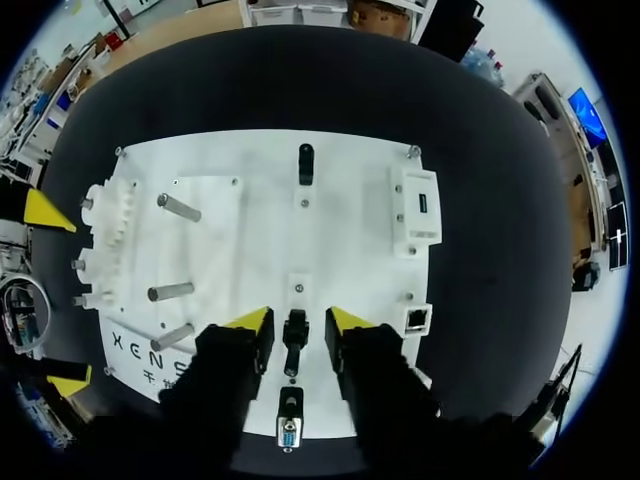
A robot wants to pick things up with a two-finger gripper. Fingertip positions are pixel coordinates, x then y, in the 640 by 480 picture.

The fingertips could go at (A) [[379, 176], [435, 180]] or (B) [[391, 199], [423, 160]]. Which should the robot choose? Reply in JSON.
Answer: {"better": "A", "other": "finger_hits_object"}

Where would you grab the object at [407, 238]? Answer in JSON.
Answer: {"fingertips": [[365, 194], [449, 217]]}

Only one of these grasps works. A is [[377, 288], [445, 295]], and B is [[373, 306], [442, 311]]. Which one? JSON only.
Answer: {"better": "B", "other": "slips"}

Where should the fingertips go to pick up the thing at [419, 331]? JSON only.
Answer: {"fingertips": [[383, 319], [433, 314]]}

